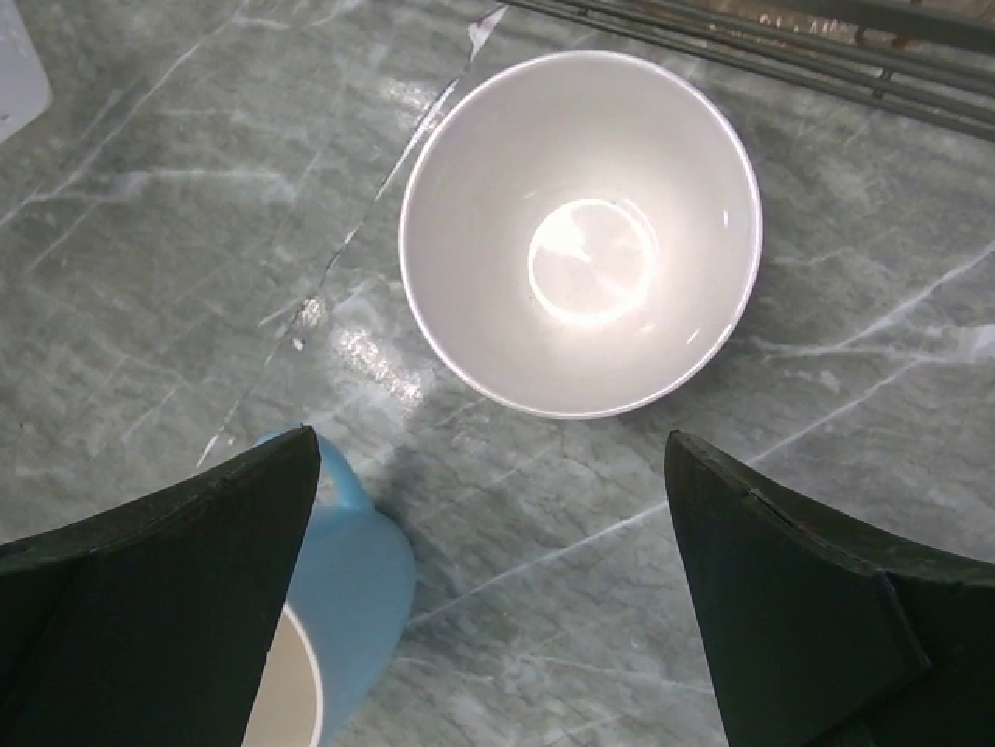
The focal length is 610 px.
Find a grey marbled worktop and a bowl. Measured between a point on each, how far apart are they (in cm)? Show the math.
Grey marbled worktop: at (142, 234), depth ≈ 30.4 cm
Bowl: at (577, 234), depth ≈ 24.3 cm
Difference across the image ≈ 21.2 cm
Depth difference = 30.4 - 24.3 = 6.1 cm
Total distance = √(difference across the image² + depth difference²) = √(21.2² + 6.1²) = 22.1 cm
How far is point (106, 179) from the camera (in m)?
0.307
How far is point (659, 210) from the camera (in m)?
0.228
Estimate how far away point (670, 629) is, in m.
0.256
